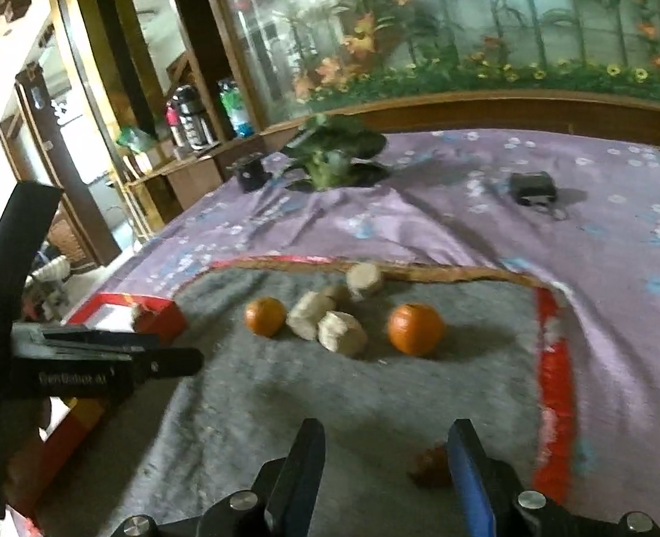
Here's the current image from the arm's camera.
<question>I'm trying to figure out if the date seen at <428, 468> or pixel <410, 428> is closer to the camera. Which?</question>
<answer>The date seen at <428, 468></answer>
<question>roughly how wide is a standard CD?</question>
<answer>A standard CD is about 12 cm across.</answer>
<question>Pixel <380, 156> — depth (cm)?</question>
<answer>63.1 centimeters</answer>
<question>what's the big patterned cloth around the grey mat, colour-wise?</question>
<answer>Light purple with small flowers</answer>
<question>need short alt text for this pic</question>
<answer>Robot gripper facing fruit and pale chunks on a mat</answer>
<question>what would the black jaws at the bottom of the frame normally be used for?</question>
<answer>They're for gripping and picking up objects.</answer>
<question>Is pixel <433, 371> farther from the camera than pixel <152, 410>, or is it the other way around?</question>
<answer>Pixel <152, 410></answer>
<question>Distance of the date seen at <428, 468> relative to pixel <433, 371> (cm)?</question>
<answer>7.3 centimeters</answer>
